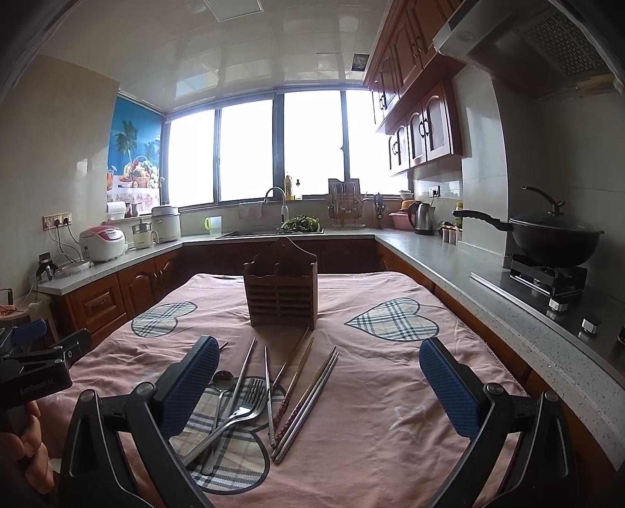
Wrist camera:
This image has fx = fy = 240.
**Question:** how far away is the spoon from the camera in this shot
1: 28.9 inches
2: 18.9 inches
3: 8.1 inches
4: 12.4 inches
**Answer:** 4: 12.4 inches

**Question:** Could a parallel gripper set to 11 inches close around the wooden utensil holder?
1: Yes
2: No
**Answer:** 1: Yes

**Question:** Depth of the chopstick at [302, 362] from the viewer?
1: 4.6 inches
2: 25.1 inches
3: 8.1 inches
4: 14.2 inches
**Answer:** 4: 14.2 inches

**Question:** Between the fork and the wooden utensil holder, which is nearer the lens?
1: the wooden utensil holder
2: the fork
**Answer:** 2: the fork

